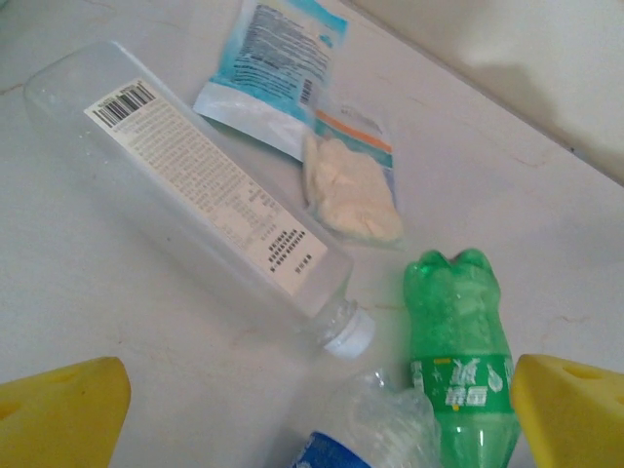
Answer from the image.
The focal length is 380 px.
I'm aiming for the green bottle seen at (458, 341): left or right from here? right
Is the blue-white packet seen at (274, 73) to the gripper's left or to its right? left
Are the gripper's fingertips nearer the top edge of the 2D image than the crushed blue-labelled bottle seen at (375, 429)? yes
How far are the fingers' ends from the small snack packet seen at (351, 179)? 0.20 m
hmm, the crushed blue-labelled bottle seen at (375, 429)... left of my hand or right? right
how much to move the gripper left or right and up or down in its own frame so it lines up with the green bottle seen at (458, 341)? right by 0.08 m, then down by 0.08 m
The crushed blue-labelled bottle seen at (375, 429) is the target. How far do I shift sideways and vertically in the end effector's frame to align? right by 0.03 m, then down by 0.09 m
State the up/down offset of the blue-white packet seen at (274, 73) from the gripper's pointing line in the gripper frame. up by 0.06 m
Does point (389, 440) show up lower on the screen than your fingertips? yes
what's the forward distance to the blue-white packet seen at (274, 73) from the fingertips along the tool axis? 0.23 m
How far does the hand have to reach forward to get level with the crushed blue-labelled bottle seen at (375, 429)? 0.05 m
